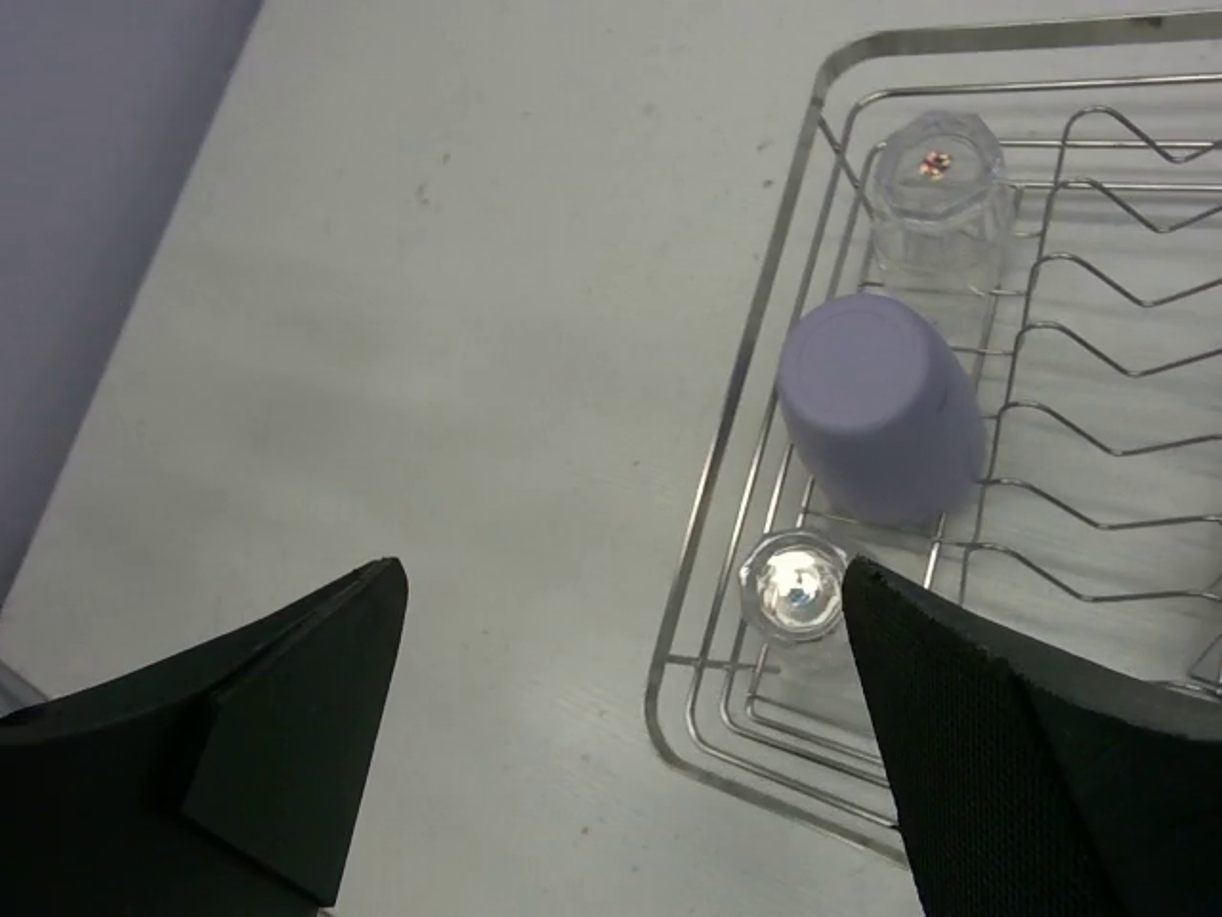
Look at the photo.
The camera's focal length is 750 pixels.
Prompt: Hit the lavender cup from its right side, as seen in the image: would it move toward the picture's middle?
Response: yes

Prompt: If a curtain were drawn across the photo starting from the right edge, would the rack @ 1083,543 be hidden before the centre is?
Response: yes

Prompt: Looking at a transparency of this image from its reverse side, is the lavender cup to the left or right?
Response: left

